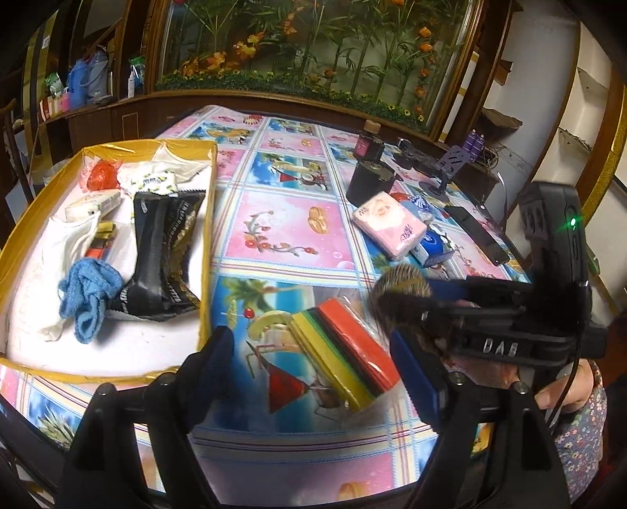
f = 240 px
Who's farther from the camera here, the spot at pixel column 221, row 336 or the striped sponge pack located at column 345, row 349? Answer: The striped sponge pack located at column 345, row 349
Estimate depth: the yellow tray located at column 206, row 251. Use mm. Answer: ~158 millimeters
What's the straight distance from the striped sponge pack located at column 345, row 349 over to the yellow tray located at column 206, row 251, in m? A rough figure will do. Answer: ~0.12 meters
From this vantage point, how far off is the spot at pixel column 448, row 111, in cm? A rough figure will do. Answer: ~114 centimeters
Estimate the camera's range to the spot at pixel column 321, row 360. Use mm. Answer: ~148 millimeters
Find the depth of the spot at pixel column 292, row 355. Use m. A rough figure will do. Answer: ~0.16 meters
